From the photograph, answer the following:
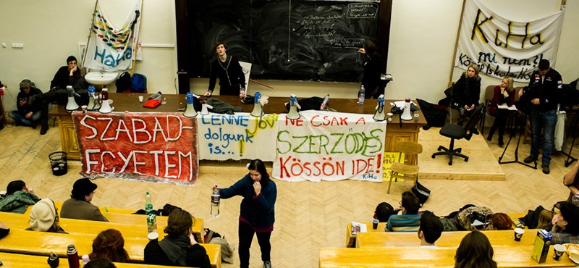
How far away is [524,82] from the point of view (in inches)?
359

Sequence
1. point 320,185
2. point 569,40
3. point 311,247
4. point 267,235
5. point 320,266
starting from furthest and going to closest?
point 569,40 → point 320,185 → point 311,247 → point 267,235 → point 320,266

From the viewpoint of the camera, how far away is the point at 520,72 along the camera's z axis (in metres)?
9.06

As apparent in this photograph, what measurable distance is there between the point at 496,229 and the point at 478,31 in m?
4.90

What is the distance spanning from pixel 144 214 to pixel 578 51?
7.59 meters

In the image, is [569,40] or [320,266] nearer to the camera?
[320,266]

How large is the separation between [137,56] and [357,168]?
452 centimetres

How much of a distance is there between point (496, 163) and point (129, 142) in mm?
5292

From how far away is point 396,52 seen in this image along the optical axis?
9117mm

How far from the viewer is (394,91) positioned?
9383 mm

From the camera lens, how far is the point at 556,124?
812 cm

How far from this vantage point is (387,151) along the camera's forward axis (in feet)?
23.9

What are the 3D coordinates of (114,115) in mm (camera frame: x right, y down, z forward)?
(-2350, -248, 7023)

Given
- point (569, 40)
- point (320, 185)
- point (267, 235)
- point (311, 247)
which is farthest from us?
point (569, 40)

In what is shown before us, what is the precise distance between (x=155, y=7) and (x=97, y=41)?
3.93 feet

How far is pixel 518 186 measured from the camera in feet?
24.1

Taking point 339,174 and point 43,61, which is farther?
point 43,61

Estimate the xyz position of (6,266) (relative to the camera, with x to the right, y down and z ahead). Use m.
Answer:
(-2.04, 0.95, 3.77)

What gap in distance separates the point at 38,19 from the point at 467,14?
7.32 meters

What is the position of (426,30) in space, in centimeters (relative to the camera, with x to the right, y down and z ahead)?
(236, -177, 898)

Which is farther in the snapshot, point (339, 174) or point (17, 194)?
point (339, 174)

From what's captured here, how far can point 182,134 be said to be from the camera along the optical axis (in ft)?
23.2

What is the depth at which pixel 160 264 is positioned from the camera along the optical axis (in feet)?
12.8
